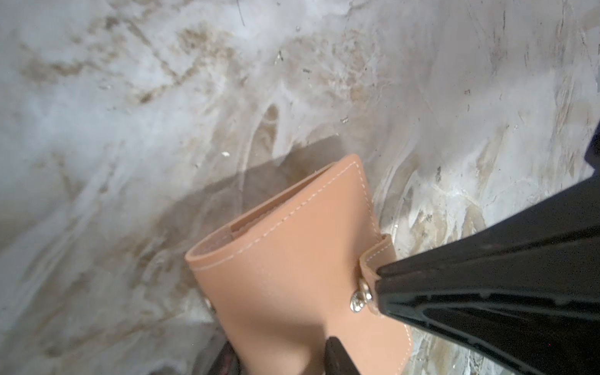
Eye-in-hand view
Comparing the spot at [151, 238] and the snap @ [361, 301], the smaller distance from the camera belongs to the spot at [151, 238].
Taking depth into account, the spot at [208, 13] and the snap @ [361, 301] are 11.4cm apart.
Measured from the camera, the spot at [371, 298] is 10.7cm away.
